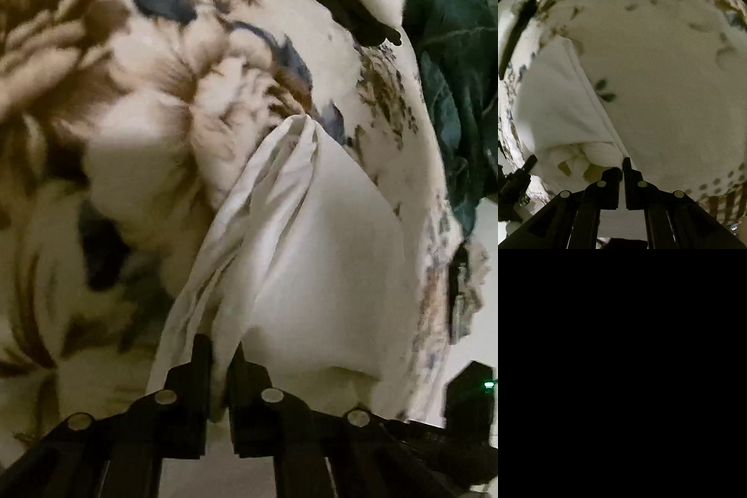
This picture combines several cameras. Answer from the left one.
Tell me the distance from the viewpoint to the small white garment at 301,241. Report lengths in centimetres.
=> It's 16.7 centimeters away.
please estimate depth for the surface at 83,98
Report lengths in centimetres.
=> 9.3 centimeters.
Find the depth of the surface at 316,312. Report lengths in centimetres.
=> I'd say 18.0 centimeters.
